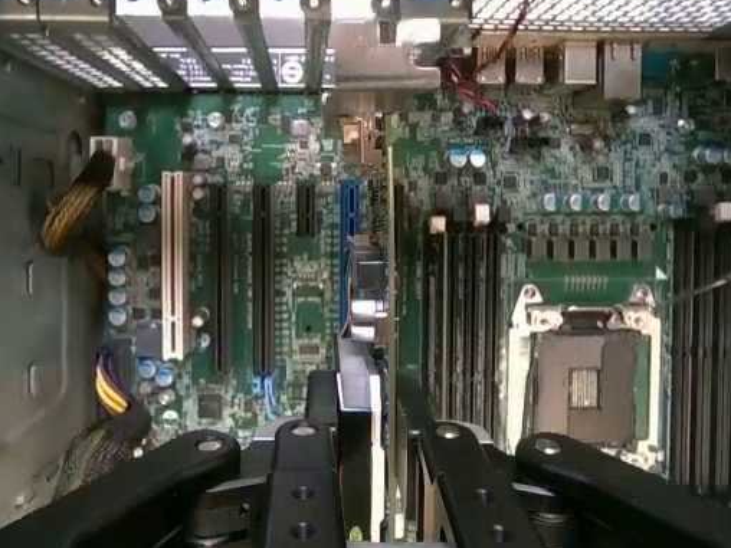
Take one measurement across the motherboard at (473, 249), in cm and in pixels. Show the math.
Real span ≈ 29.8 cm
Opposite edges: (108, 220), (726, 270)
Span in pixels = √((726 - 108)² + (270 - 220)²) = 620 px
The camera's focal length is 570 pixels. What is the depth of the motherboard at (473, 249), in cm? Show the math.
Depth = focal length × real span / span in pixels = 570 × 29.8 / 620 = 27.4 cm
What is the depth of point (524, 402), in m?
0.27
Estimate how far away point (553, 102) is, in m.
0.27
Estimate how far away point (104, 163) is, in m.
0.22
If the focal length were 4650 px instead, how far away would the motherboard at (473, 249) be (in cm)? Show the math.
Depth = focal length × real span / span in pixels = 4650 × 29.8 / 620 = 223.5 cm
